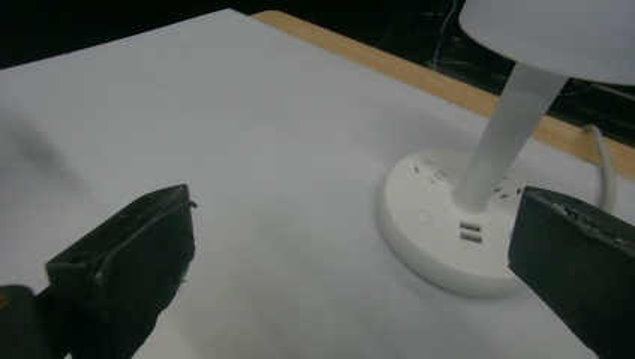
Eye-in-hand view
the surface at x=259, y=186–the surface at x=75, y=91 distance: 244 millimeters
distance camera to the surface at x=149, y=253: 67 millimeters
depth at the surface at x=128, y=90: 348 millimeters
the surface at x=563, y=51 depth estimate: 124 millimeters
dist the surface at x=149, y=253 to the surface at x=153, y=264: 3 millimeters
the surface at x=153, y=264 camera range: 69 millimeters
greater camera distance (the surface at x=75, y=91, the surface at x=571, y=293): The surface at x=75, y=91
viewer distance to the surface at x=259, y=186: 263 millimeters
